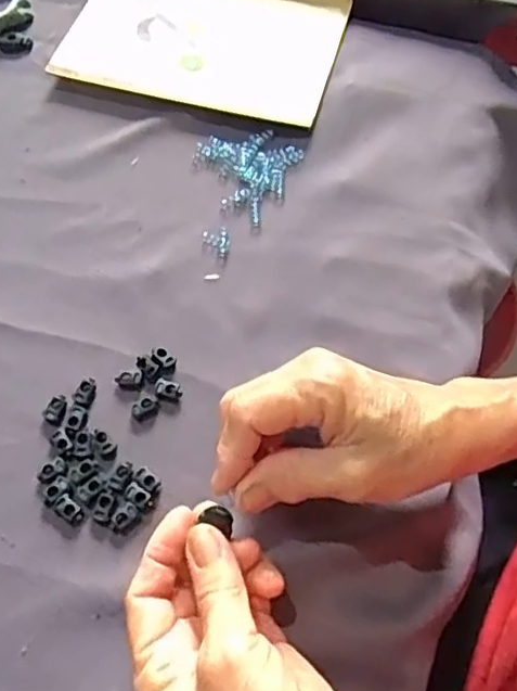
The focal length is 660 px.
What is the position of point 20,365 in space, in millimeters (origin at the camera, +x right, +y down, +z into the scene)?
(-143, 11, 388)

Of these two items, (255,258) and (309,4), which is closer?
(255,258)

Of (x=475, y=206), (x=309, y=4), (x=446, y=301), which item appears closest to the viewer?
(x=446, y=301)

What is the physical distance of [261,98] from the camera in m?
0.473

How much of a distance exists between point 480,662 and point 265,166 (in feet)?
1.034

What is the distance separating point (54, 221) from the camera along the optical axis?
0.430 meters

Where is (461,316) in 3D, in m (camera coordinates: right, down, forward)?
(0.122, -0.020, 0.415)

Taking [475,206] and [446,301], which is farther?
[475,206]

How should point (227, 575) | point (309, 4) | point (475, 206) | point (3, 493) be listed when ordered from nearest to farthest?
point (227, 575)
point (3, 493)
point (475, 206)
point (309, 4)

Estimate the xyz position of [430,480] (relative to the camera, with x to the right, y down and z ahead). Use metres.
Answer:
(0.073, 0.056, 0.305)

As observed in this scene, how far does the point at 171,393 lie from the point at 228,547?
0.341 feet

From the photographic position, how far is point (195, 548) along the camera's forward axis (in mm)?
302

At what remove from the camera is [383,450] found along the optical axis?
0.969 ft

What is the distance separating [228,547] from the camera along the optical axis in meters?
0.304

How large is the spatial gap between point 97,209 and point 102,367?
11.7 cm

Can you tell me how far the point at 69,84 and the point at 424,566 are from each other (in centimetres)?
39.8

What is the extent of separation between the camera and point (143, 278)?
412 mm

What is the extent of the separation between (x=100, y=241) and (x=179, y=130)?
0.353 ft

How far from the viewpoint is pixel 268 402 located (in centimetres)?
29.4

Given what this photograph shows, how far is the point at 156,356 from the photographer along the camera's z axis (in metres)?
0.387

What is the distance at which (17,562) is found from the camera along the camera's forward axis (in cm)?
34.8

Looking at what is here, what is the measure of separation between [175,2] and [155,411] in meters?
0.337

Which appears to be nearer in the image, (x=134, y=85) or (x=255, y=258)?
(x=255, y=258)
